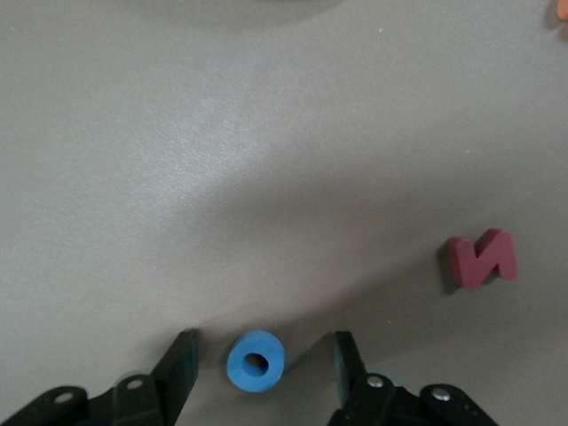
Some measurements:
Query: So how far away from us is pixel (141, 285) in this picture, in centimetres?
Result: Approx. 15.1 centimetres
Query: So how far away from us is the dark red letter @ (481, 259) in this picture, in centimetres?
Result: Approx. 14.4 centimetres
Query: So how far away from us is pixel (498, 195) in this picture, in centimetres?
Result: Approx. 14.7 centimetres
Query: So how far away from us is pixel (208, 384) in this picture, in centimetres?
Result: Approx. 15.5 centimetres
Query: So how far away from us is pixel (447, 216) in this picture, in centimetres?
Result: Approx. 14.8 centimetres
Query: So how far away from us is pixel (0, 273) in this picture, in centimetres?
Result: Approx. 15.0 centimetres
